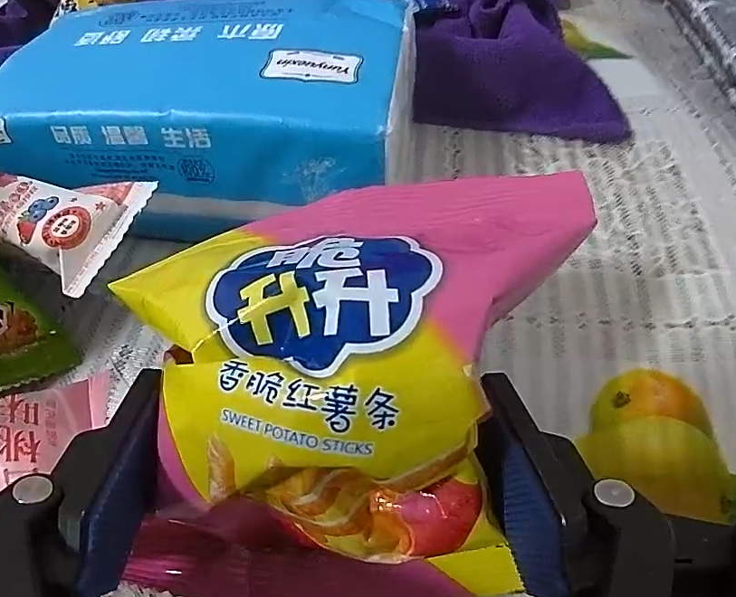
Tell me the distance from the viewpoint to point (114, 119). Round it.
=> approximately 14 cm
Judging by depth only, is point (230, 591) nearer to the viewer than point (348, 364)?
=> no
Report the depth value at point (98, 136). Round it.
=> approximately 15 cm
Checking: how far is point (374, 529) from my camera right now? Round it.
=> approximately 9 cm
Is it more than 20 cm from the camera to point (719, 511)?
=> no
